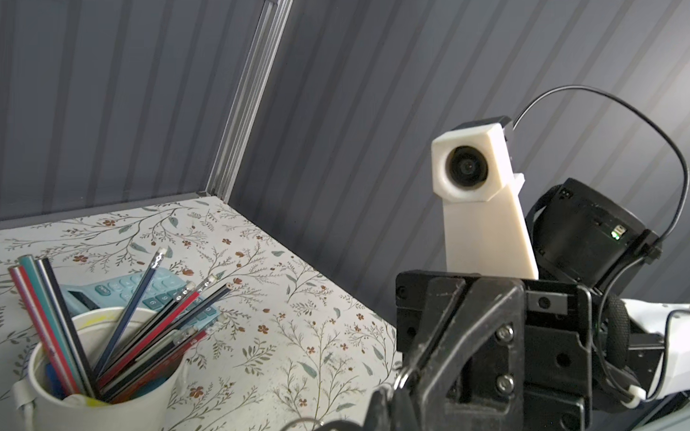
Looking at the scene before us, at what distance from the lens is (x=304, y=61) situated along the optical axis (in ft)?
2.27

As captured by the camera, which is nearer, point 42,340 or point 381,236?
point 42,340

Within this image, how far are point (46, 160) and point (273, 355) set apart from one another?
0.41m

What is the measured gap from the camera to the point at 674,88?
43.9cm

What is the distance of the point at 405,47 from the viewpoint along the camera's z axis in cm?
60.0

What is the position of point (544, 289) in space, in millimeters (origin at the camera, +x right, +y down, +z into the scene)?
(105, 36, 155)

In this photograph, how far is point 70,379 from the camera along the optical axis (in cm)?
26.8

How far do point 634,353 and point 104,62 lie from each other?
69.5cm

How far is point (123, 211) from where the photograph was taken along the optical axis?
1.984 ft

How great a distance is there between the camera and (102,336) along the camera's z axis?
0.30 m

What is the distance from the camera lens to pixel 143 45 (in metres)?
0.54

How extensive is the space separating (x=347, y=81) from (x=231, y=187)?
0.38m

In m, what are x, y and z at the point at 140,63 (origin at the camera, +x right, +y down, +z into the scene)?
(-0.310, -0.219, 0.551)

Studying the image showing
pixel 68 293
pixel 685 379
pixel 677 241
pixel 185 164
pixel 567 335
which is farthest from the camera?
pixel 185 164

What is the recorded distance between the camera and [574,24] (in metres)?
0.48

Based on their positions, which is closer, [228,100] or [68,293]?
[68,293]

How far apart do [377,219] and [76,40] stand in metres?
0.51
